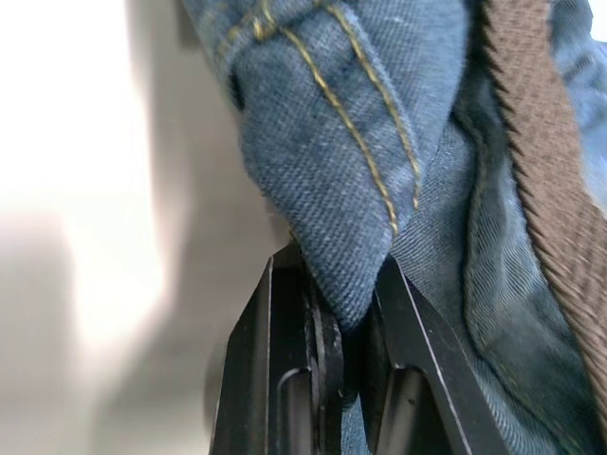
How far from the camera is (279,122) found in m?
0.062

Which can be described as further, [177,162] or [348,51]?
[177,162]

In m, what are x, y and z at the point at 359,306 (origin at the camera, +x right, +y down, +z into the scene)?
(0.010, 0.015, 0.065)

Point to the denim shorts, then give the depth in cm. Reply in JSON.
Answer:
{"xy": [331, 170], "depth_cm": 6.1}

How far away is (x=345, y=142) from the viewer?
0.200 feet

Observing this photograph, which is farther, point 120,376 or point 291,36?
point 120,376

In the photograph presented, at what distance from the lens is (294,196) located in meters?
0.062

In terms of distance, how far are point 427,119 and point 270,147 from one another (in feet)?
0.108

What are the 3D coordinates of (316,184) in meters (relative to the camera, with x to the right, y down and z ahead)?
(0.002, -0.006, 0.062)

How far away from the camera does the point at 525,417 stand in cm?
9.7

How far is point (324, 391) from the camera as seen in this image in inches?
2.40

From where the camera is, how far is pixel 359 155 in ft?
0.201

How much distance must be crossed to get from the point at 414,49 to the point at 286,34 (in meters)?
0.025

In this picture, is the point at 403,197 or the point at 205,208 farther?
the point at 205,208

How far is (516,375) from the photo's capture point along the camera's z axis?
98mm

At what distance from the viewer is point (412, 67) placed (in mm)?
69

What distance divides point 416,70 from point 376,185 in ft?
0.082
